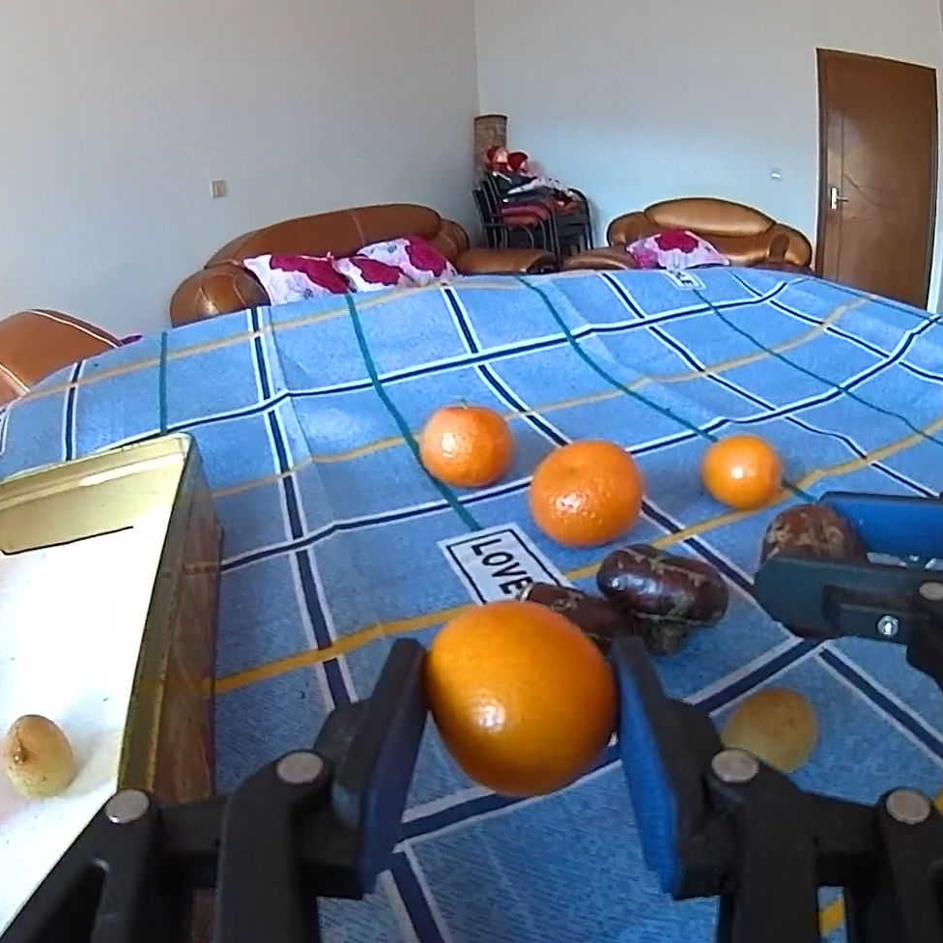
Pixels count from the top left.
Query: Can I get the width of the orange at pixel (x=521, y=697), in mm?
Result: 34 millimeters
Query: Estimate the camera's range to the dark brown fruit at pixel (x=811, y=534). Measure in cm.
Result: 14.8 centimeters
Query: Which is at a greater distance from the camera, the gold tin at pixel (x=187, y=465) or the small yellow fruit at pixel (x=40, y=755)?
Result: The gold tin
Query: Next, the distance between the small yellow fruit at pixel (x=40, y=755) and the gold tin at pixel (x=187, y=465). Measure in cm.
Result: 13.6 centimeters
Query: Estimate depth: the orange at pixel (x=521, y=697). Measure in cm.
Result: 9.7 centimeters
